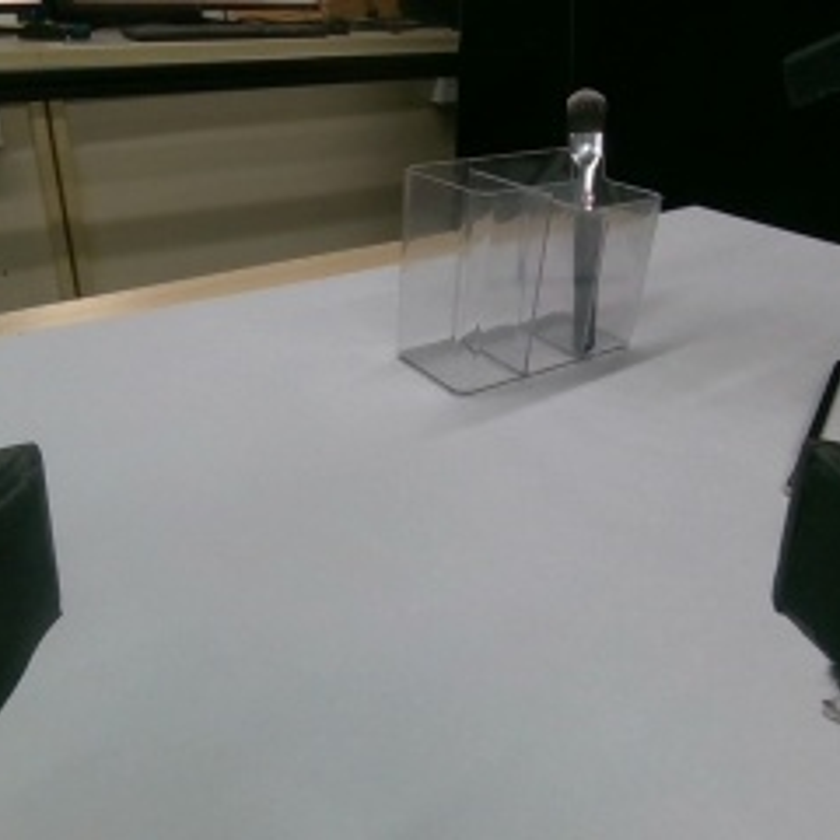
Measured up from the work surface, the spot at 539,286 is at 5.1 cm.
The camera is 17.7 cm above the work surface.
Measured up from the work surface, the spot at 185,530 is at 0.0 cm.
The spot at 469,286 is 5.5 cm above the work surface.
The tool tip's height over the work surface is 11.4 cm.
